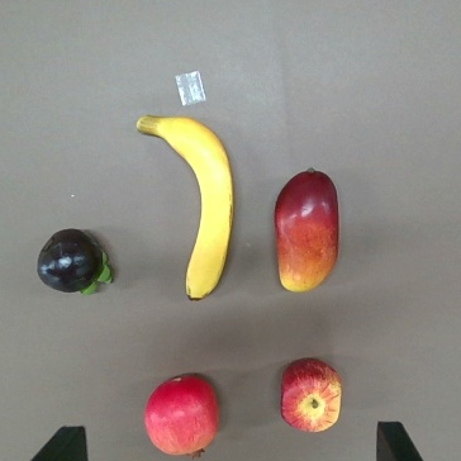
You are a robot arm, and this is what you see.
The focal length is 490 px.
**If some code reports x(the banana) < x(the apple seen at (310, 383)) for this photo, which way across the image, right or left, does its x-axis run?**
right

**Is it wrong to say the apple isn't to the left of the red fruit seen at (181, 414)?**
no

